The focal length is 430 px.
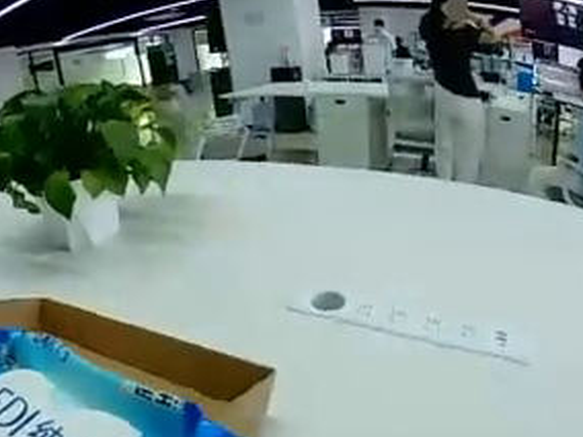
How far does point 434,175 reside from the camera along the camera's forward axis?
305.2 cm

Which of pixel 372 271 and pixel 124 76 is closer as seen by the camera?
pixel 372 271

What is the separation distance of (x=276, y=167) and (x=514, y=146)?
6.945 ft

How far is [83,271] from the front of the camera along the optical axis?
0.602m

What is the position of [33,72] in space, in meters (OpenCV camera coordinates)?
(-3.669, -2.453, 5.543)

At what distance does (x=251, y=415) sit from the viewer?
0.290m

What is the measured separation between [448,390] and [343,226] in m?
0.383

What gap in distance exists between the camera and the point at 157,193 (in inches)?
37.21

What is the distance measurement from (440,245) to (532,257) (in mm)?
160

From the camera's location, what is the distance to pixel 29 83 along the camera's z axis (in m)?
5.527

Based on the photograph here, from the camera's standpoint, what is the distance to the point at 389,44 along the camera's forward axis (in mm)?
5271

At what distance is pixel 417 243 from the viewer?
654 mm

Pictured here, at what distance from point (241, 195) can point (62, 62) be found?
626.1 centimetres

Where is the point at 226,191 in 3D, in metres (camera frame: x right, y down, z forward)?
(-0.136, -0.057, 0.921)

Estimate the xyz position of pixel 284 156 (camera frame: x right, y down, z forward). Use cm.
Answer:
(-5.3, -61.0, 429.8)

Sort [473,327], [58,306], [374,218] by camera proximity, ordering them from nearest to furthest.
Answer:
[58,306] → [473,327] → [374,218]

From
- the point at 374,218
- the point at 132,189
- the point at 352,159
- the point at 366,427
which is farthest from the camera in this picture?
the point at 352,159

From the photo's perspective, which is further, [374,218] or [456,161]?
[456,161]

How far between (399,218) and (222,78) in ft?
17.745

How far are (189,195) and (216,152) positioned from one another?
206.0cm

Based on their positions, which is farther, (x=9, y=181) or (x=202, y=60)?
(x=202, y=60)

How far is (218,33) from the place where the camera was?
5743mm

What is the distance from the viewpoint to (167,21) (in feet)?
19.323
